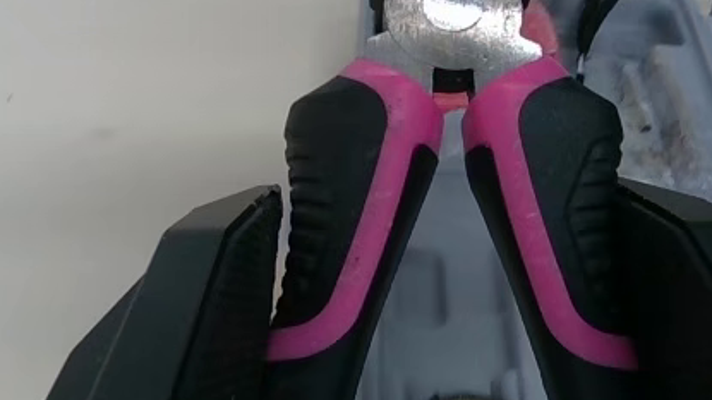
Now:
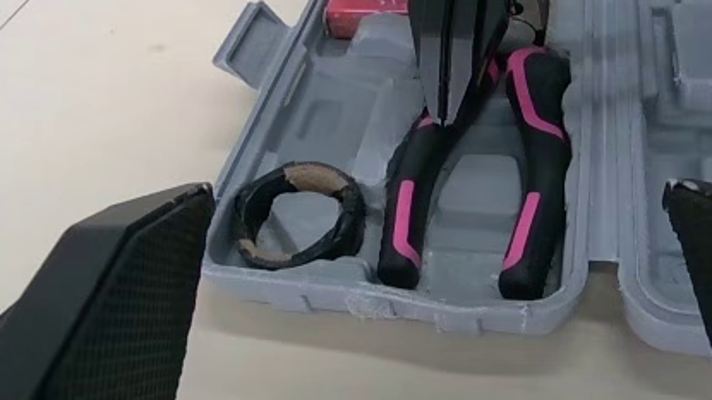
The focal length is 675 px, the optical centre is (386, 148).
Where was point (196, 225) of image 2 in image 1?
on the gripper
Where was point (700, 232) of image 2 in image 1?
on the gripper
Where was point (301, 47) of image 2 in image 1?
hidden
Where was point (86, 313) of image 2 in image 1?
on the gripper
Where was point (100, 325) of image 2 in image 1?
on the gripper
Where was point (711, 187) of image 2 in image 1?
on the gripper
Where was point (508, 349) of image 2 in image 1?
out of view
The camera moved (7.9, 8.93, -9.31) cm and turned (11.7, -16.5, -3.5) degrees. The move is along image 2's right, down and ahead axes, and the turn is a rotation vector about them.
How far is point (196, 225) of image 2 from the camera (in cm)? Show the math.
Same point in image 1: it moves with the camera, so can't triangulate
Depth ≈ 9.4 cm
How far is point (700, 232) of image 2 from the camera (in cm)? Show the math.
Same point in image 1: it moves with the camera, so can't triangulate
Depth ≈ 9.2 cm
